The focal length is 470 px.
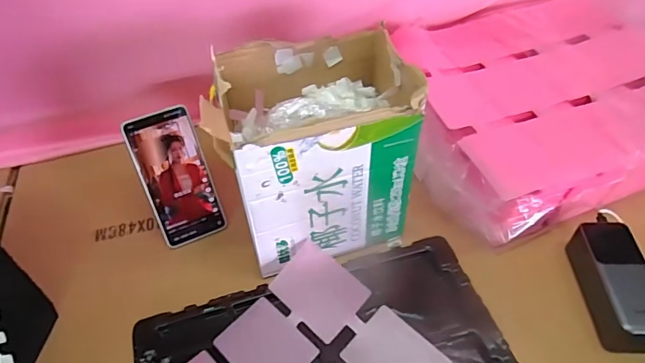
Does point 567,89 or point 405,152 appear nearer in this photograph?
point 405,152

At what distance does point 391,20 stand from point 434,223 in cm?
29.4

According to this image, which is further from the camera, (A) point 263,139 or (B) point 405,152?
(B) point 405,152

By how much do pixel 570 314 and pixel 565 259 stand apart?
0.203ft

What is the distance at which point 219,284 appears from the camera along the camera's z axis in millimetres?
540

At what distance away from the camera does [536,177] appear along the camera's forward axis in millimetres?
482

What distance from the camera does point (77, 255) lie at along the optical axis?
569 mm

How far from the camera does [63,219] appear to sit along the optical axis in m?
0.62

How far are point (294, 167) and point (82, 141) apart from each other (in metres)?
0.37

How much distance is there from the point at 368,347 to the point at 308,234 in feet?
0.43

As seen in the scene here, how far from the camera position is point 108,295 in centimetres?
52.9

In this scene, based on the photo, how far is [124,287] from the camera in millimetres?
539

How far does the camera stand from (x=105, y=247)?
58.1cm

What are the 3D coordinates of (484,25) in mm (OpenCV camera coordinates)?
(225, -217, 654)

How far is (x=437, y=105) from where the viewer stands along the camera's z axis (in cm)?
55.2

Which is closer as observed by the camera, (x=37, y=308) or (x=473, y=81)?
(x=37, y=308)

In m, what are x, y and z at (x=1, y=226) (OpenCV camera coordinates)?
(-0.419, 0.059, 0.603)

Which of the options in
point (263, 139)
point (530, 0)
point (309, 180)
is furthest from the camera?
point (530, 0)

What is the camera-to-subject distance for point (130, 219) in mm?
617

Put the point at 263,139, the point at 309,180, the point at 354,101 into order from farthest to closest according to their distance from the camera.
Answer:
1. the point at 354,101
2. the point at 309,180
3. the point at 263,139

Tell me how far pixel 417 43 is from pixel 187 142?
33.1 cm

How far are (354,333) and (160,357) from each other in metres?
0.21

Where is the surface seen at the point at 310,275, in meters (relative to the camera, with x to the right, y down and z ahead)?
(-0.013, 0.104, 0.518)
